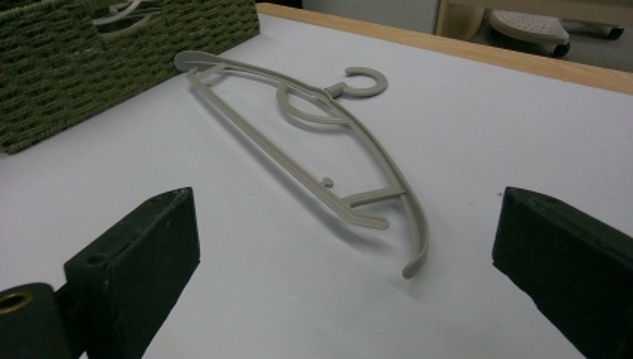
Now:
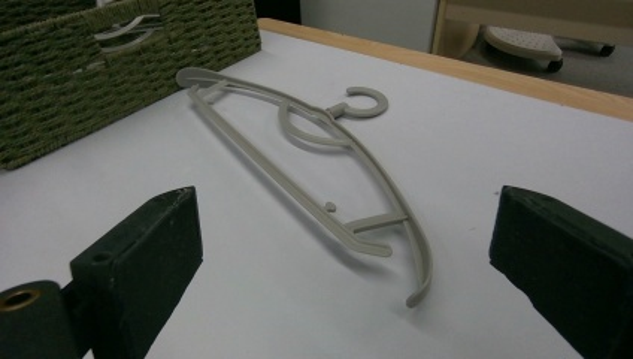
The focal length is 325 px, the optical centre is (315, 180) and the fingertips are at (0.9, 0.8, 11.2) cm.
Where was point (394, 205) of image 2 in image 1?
[391, 180]
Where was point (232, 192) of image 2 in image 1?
[230, 172]
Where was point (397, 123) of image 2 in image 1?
[397, 101]
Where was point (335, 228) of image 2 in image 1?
[332, 202]
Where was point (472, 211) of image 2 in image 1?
[470, 186]
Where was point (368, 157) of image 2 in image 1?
[366, 135]
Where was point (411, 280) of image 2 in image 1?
[407, 251]
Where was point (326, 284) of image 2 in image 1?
[323, 257]
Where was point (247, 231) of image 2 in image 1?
[245, 208]
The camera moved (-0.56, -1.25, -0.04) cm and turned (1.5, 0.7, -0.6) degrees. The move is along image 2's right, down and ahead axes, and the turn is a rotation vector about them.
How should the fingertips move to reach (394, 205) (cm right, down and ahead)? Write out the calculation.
In image 1: (391, 180)
Lens distortion: small
Without the rotation = (391, 180) rotated by (-1.5, -0.7, 0.6) degrees = (387, 189)
Shift in y = 189 − 205 = -16 px
Pixels from centre = 189 − 180 = 9 px
Depth = (focal length × move down − pixels from centre × move ahead) ÷ shift = (325 × (-1.25) − 9 × (-0.04)) ÷ (-16) = (-406.25 − (-0.36)) ÷ (-16) = -405.89 ÷ (-16) = 25.4 cm
Right of the camera = (x − centre x) × depth ÷ focal length = (394 − 315) × 25.4 ÷ 325 = 6.2 cm
Down from the camera = (y − centre y) × depth ÷ focal length = (205 − 180) × 25.4 ÷ 325 = 2.0 cm
From the fingertips = (right, down, depth) − fingertips = (6.2, 2.0, 25.4) − (0.9, 0.8, 11.2) = (5.3, 1.2, 14.2) cm
Between the fingers? no
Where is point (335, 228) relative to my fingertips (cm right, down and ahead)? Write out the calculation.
In image 1: (332, 202)
Lens distortion: small
Without the rotation = (332, 202) rotated by (-1.5, -0.7, 0.6) degrees = (328, 211)
Shift in y = 211 − 228 = -17 px
Pixels from centre = 211 − 180 = 31 px
Depth = (focal length × move down − pixels from centre × move ahead) ÷ shift = (325 × (-1.25) − 31 × (-0.04)) ÷ (-17) = (-406.25 − (-1.24)) ÷ (-17) = -405.01 ÷ (-17) = 23.8 cm
Right of the camera = (x − centre x) × depth ÷ focal length = (335 − 315) × 23.8 ÷ 325 = 1.5 cm
Down from the camera = (y − centre y) × depth ÷ focal length = (228 − 180) × 23.8 ÷ 325 = 3.5 cm
From the fingertips = (right, down, depth) − fingertips = (1.5, 3.5, 23.8) − (0.9, 0.8, 11.2) = (0.6, 2.7, 12.6) cm
Between the fingers? no
